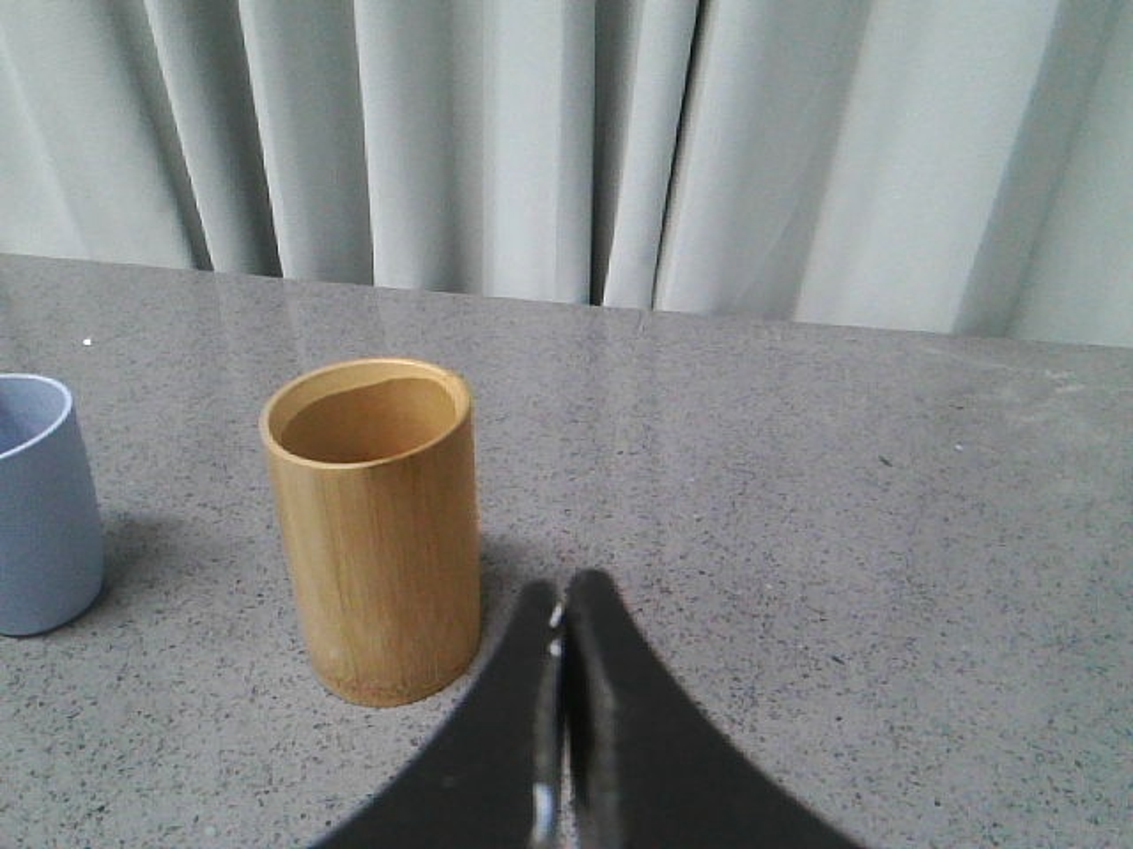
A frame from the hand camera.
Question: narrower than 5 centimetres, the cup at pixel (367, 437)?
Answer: No

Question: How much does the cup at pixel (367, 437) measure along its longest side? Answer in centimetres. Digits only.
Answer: 14.6

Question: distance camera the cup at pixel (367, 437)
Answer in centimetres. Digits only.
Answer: 38.7

